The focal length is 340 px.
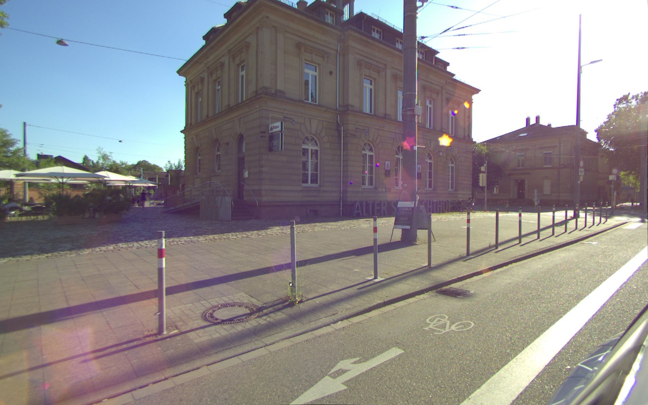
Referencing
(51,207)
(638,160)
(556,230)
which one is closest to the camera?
(556,230)

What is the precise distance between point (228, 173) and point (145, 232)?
26.6 ft

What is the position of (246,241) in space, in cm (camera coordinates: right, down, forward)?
(-215, 122, 984)

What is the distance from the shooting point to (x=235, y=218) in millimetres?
15374

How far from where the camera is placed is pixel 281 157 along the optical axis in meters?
16.9

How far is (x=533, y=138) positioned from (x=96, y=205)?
180 ft

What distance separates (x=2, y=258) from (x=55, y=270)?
2315 mm

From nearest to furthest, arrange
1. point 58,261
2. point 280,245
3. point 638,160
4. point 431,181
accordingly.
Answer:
point 58,261 < point 280,245 < point 431,181 < point 638,160

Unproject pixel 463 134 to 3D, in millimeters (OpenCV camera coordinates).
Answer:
(12185, -5237, 28426)

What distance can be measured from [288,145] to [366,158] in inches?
240

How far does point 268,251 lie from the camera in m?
8.23

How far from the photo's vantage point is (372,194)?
67.0 feet

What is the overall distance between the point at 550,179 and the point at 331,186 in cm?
4405

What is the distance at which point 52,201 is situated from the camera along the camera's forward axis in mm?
15906

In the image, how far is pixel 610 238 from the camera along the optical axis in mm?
12297

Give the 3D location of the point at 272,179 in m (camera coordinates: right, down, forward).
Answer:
(-2.35, -0.91, 16.53)

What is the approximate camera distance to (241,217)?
15.6 metres

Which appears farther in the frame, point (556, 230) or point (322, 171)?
point (322, 171)

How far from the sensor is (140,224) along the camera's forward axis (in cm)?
1472

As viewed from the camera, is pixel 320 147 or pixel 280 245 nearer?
pixel 280 245

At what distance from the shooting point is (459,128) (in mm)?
27863

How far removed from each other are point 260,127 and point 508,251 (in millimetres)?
11858

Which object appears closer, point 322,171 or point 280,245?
point 280,245
